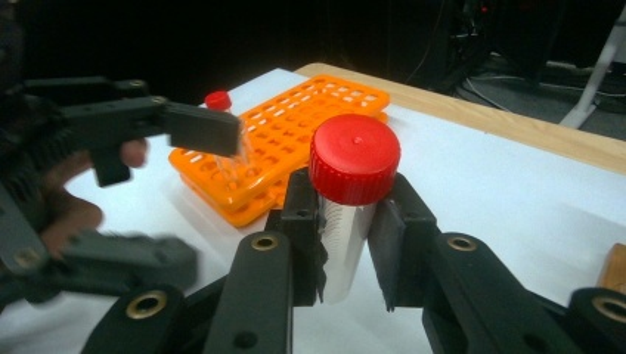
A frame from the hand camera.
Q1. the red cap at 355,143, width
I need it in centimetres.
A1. About 2.0 centimetres.

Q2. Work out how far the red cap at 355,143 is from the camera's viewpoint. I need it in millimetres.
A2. 77 millimetres.

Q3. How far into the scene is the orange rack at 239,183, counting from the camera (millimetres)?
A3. Maybe 293 millimetres.

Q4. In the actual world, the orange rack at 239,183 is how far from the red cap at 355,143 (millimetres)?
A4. My estimate is 230 millimetres.

